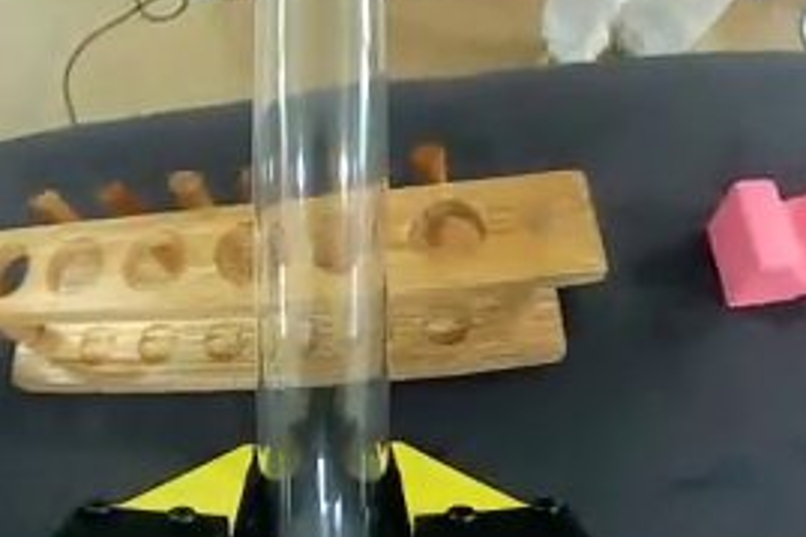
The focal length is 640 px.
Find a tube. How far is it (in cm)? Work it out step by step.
Position in the image: (316, 10)
Edge pixels: (256, 273), (385, 272)
Size in the image = sqrt((385 - 256)**2 + (273 - 272)**2) = 129 px
Real size ~ 2.1 cm
Distance from the camera = focal length * real size / size in the image = 640 * 2.1 / 129 = 10.4 cm
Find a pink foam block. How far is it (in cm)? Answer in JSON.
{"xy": [804, 244], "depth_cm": 22.6}
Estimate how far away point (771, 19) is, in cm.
127.5
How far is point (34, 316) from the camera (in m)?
0.194
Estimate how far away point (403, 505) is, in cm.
8.6
